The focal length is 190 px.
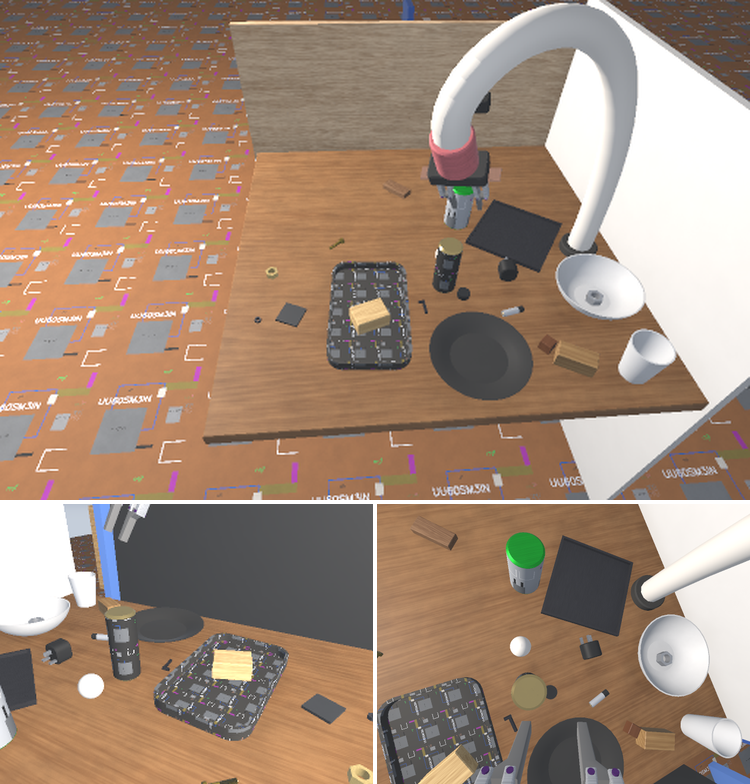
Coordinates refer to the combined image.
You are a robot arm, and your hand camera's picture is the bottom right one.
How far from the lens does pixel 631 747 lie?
442mm

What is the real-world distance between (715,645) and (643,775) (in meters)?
0.358

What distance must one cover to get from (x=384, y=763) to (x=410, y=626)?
0.253 meters

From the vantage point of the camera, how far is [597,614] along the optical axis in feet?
1.516

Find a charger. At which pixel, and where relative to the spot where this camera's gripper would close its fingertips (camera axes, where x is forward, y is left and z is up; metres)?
(590, 648), offset (0.240, -0.065, 0.063)

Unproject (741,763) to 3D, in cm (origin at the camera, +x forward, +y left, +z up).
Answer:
(123.8, -116.4, -77.9)

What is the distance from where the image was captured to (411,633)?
0.376 metres

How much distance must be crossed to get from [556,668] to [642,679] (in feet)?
0.717

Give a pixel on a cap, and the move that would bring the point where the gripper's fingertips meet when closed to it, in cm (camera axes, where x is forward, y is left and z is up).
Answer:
(551,692), offset (24.1, 1.8, -3.1)

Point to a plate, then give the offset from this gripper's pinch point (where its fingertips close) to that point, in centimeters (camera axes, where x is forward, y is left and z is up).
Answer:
(563, 752), offset (24.0, -0.9, -16.0)

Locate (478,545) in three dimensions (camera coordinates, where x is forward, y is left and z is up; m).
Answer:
(0.424, 0.191, 0.220)

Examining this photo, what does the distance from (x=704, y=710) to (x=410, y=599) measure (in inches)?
29.01

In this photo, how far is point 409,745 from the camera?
0.349 metres

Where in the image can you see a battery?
(599, 698)

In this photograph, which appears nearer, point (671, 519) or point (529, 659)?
point (529, 659)

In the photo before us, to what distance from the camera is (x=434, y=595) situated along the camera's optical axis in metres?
0.393

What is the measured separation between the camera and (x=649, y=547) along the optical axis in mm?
523

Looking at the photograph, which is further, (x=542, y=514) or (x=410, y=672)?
(x=542, y=514)

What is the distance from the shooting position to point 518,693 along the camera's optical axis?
0.907ft

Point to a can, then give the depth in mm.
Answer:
[528,691], 280 mm

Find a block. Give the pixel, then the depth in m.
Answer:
(452, 768), 0.328 m

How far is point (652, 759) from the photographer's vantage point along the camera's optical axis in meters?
0.448

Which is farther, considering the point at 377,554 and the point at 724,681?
the point at 724,681
